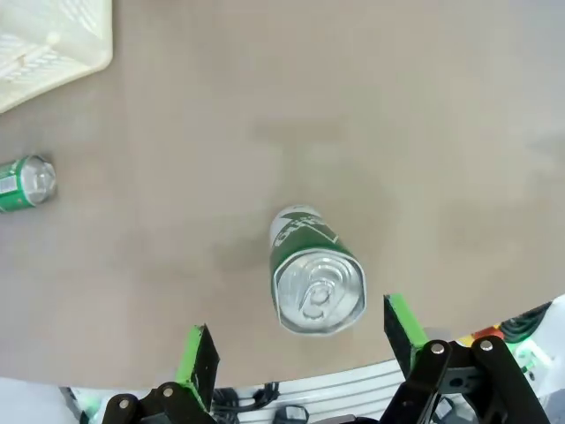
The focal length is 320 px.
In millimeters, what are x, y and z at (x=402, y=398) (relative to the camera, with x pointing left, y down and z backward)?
(-32, 49, -78)

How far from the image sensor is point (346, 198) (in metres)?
0.28

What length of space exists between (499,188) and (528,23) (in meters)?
0.22

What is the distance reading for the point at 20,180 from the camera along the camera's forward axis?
0.22 metres

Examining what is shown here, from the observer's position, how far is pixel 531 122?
0.897 ft

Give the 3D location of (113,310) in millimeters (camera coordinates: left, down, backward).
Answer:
(184, 86, -294)

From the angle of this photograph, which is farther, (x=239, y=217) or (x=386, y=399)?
(x=386, y=399)

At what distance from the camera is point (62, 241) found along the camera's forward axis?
275mm

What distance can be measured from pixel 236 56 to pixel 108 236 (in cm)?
20.6

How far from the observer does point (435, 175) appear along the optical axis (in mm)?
281

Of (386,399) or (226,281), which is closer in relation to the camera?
(226,281)

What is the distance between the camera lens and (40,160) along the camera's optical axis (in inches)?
9.53

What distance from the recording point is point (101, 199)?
0.27m

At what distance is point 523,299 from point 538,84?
267mm

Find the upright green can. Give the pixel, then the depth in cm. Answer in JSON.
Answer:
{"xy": [318, 292], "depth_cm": 16.3}

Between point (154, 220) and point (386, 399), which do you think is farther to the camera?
point (386, 399)

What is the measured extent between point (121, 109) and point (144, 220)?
0.11m

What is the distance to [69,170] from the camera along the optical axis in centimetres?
26.0
